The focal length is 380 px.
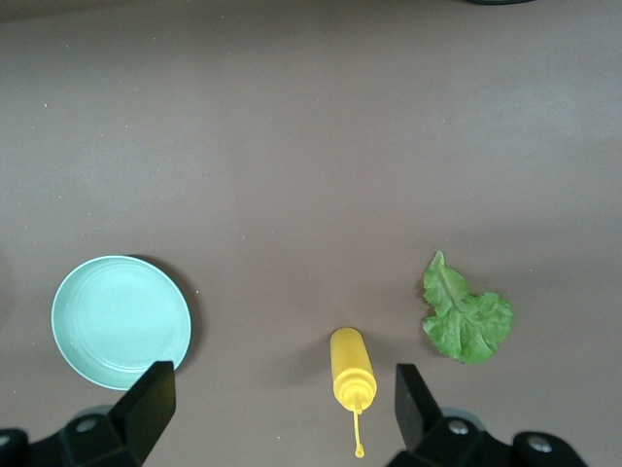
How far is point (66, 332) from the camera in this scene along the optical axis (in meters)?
0.537

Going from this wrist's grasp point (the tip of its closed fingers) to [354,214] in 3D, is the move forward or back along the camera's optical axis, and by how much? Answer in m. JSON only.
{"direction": "forward", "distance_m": 0.361}

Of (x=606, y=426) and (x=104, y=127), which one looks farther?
(x=606, y=426)

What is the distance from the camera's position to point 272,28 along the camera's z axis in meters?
0.495

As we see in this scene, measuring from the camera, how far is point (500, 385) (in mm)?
555

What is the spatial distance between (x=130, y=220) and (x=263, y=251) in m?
0.194

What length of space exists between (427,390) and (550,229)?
1.641ft

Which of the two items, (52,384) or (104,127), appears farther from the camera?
(52,384)

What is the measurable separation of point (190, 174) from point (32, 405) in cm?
43.4

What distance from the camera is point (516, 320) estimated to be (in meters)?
0.541

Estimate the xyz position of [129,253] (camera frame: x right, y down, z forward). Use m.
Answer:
(-0.264, 0.026, 0.538)

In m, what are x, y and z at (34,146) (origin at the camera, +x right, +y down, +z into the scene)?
(-0.390, -0.124, 0.521)

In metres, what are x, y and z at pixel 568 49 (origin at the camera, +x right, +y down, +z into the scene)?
(0.336, -0.246, 0.492)

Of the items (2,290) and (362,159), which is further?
(2,290)

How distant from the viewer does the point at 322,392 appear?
1.841 feet

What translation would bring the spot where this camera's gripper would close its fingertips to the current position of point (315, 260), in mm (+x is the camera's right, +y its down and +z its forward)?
(13, -24, 371)

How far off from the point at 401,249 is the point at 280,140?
0.227 m

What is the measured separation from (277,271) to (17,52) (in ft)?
1.511

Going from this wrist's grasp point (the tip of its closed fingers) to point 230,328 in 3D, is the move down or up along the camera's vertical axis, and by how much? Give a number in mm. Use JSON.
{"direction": "down", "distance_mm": 77}

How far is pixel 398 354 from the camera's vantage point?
0.551 meters

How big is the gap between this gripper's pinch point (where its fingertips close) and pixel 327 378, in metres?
0.424

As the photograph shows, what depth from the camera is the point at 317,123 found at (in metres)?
0.510

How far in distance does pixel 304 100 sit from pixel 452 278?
1.040 ft

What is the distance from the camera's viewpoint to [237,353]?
0.555m

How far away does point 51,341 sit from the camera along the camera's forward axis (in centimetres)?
55.8
